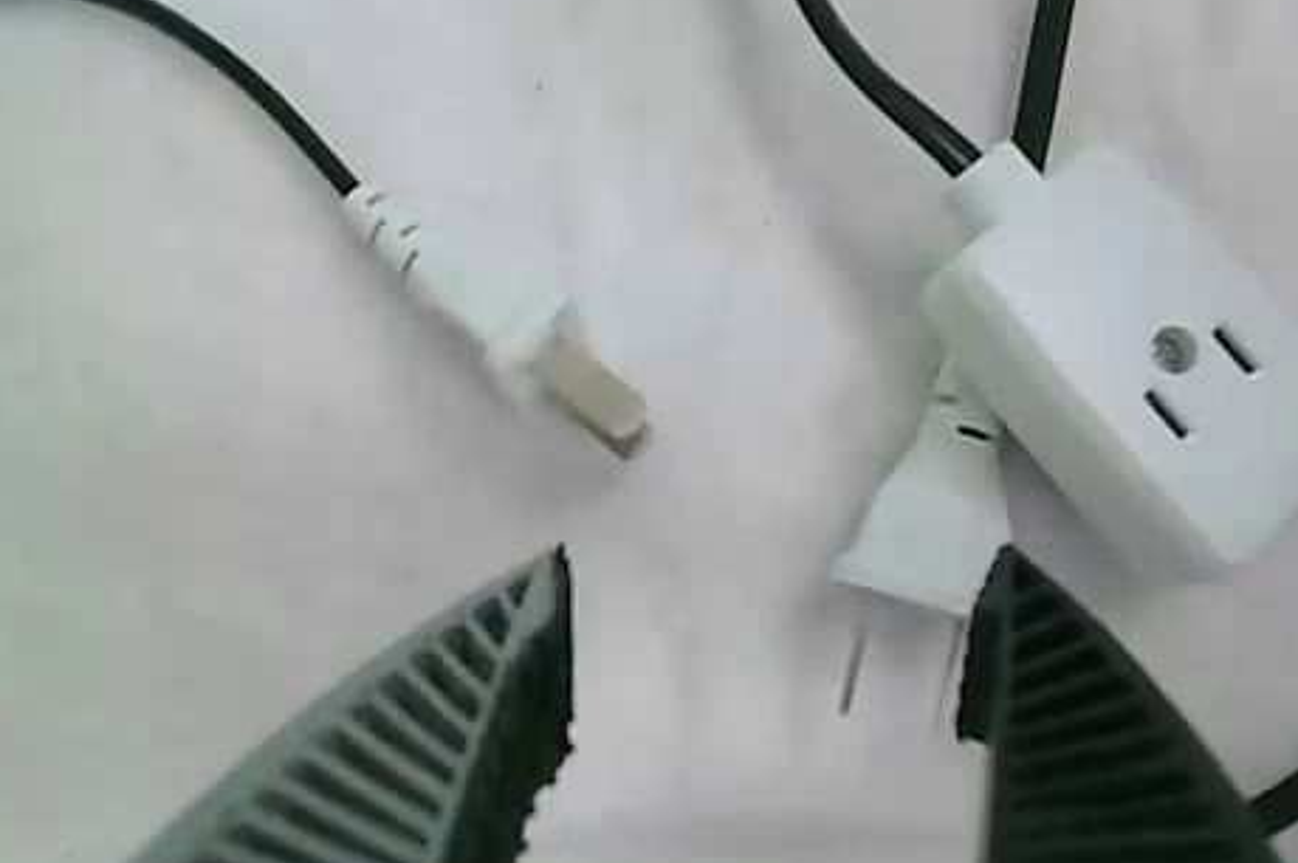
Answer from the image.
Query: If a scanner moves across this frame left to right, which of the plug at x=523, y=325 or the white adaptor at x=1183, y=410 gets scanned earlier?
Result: The plug.
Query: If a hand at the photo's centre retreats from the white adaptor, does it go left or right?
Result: Left.
